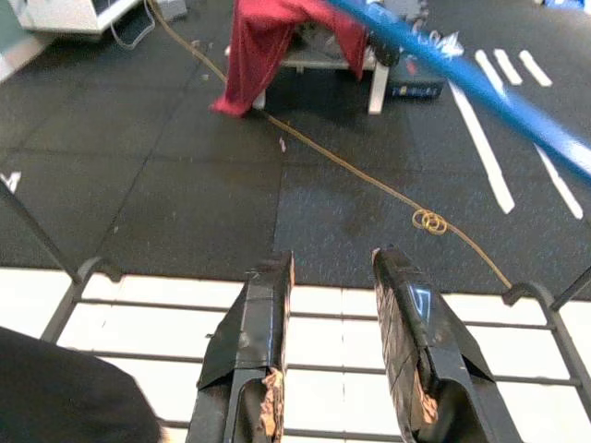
depth from camera for the spot at pixel (421,391)
Use centimeters. Just the number.

6.4

depth of the spot at pixel (324,357)
Use centimeters. Just the number.

76.1

Depth reading at the spot at pixel (464,350)? Use centimeters. Just the number.

6.6

The spot at pixel (388,110) or the spot at pixel (357,201), farther from camera?

spot at pixel (388,110)

What depth does the camera see the spot at pixel (96,339) at? Use centimeters. Just the number.

77.4

Give me the range from the camera to the spot at pixel (549,209). Use centimeters. Just the number.

105.4

